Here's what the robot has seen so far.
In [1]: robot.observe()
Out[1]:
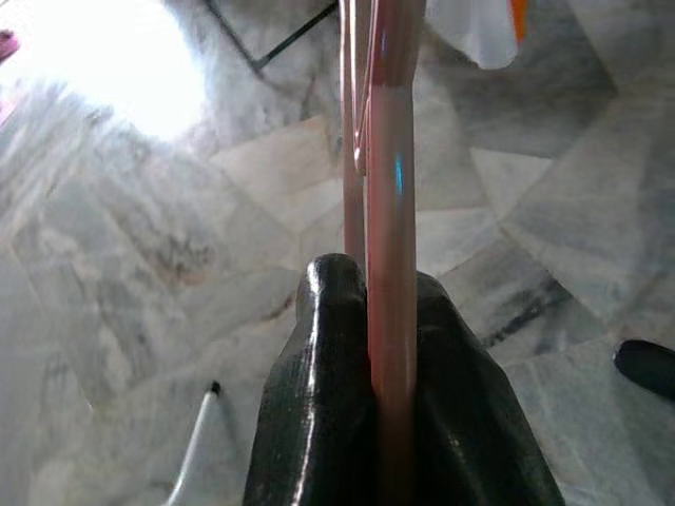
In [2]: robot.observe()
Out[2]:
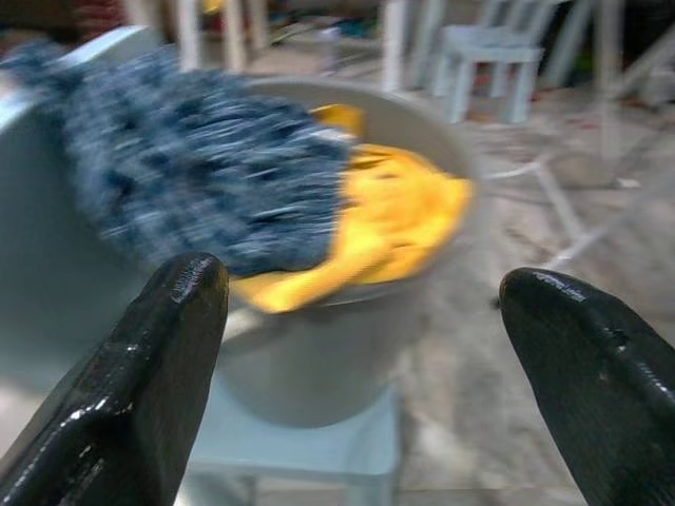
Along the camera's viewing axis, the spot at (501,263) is 116.0 centimeters out.
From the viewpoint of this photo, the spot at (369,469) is 48.8 centimeters away.
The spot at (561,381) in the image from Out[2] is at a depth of 8.0 centimeters.
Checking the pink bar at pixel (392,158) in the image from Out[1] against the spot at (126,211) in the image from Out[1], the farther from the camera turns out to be the spot at (126,211) in the image from Out[1].
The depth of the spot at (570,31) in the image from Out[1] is 95.5 centimeters.
